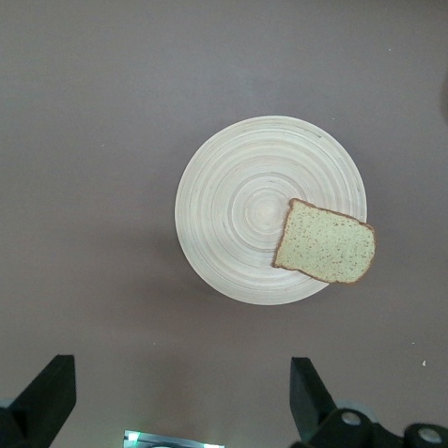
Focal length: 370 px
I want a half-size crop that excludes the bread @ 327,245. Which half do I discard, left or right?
right
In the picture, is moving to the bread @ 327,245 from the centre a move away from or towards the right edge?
towards
